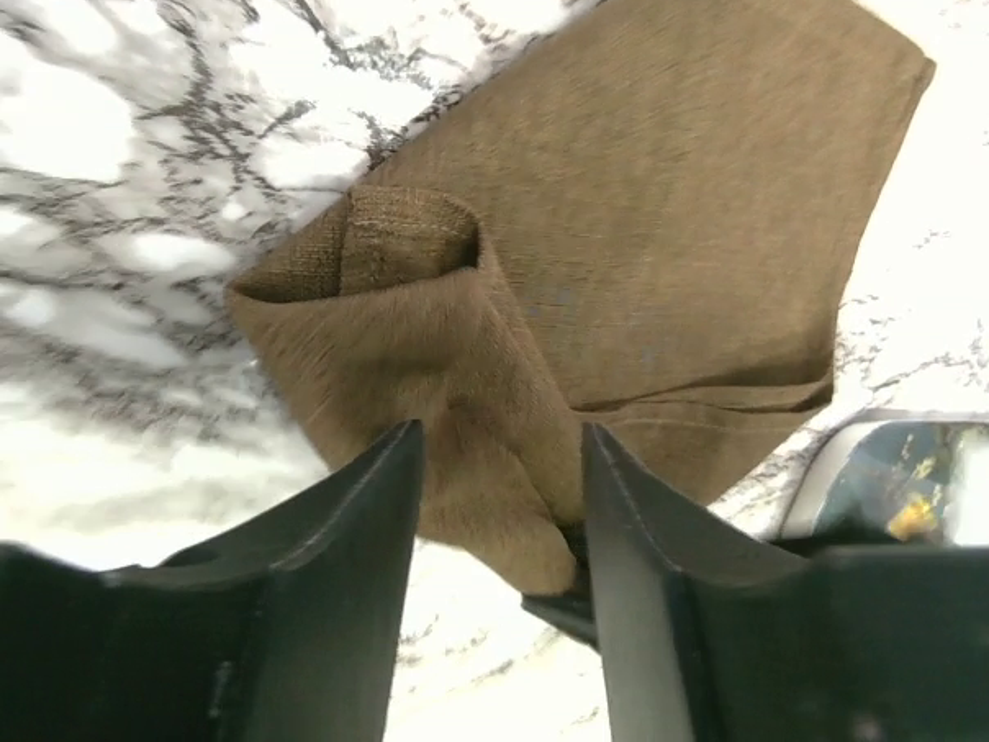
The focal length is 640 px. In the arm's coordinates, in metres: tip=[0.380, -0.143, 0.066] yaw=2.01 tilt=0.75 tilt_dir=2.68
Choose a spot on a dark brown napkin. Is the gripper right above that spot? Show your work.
Dark brown napkin: pixel (616, 241)
Spot straight below the gripper: (425, 378)
Error right in the picture ≈ 0.075 m
Error up in the picture ≈ 0.025 m
Picture right, in the arm's axes = (cos(yaw), sin(yaw)) = (cos(2.01), sin(2.01)) = (-0.425, 0.905)
Picture up, in the arm's axes = (-sin(yaw), cos(yaw)) = (-0.905, -0.425)
Move = error right · picture right + error up · picture up = 0.075 · (-0.425, 0.905) + 0.025 · (-0.905, -0.425) = (-0.055, 0.057) m
Goal = tip + move = (0.380, -0.143) + (-0.055, 0.057) = (0.325, -0.086) m
Distance to move = √((-0.055)² + 0.057²) = 0.079 m
Lined up (within 0.02 m)? 0.079 ≥ 0.02, so no
